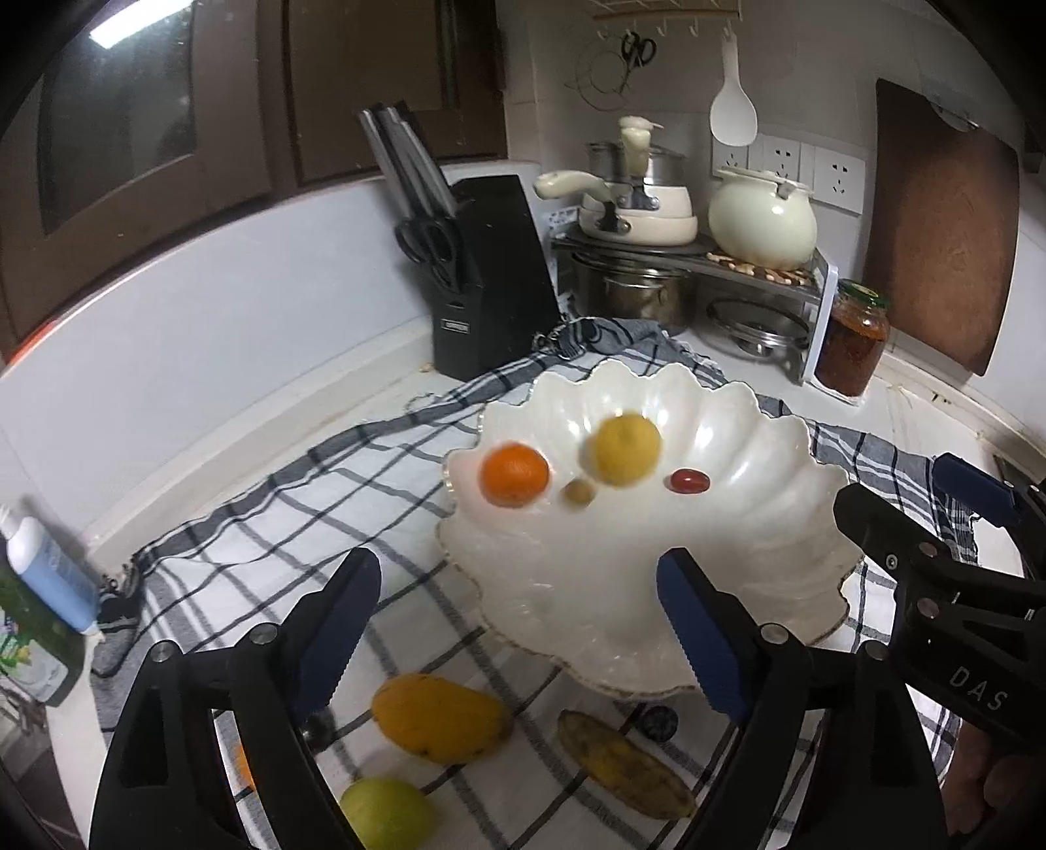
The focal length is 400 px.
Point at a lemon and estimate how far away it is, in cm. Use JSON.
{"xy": [626, 444], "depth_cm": 30.0}
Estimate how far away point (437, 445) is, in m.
0.386
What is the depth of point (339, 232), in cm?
36.1
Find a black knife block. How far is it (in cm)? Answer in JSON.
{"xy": [484, 329], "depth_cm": 42.8}
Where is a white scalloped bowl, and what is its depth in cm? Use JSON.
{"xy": [564, 579], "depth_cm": 25.8}
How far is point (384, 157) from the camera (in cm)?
30.4
